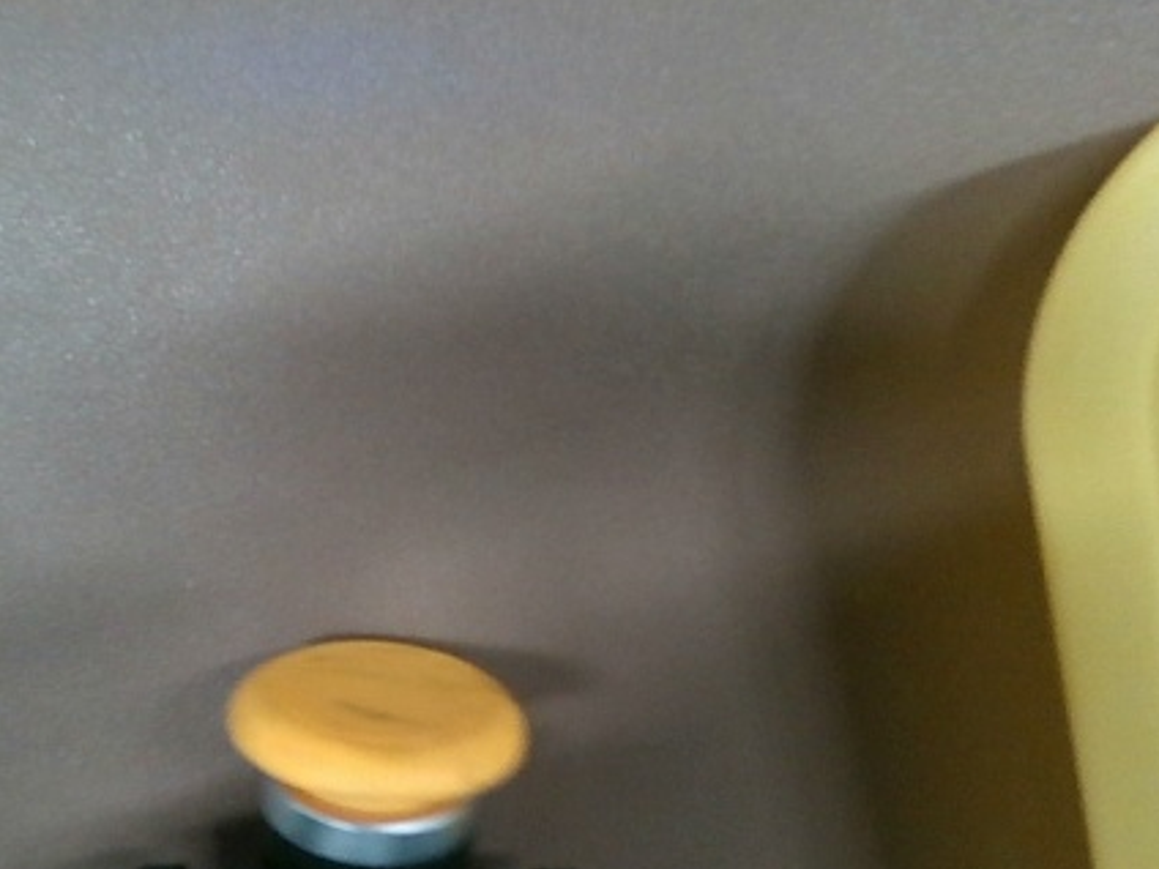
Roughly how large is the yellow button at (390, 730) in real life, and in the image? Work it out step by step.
Physical size ≈ 3.8 cm
Opposite edges: (228, 730), (528, 730)
Apparent size = 528 - 228 = 300 px
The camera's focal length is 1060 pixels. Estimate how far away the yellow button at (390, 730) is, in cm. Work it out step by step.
Depth = focal length · physical size / apparent size = 1060 · 3.8 / 300 = 13.4 cm
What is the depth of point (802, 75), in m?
0.14
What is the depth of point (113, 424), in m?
0.15
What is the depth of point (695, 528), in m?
0.15
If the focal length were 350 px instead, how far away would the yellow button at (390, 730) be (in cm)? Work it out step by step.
Depth = focal length · physical size / apparent size = 350 · 3.8 / 300 = 4.4 cm
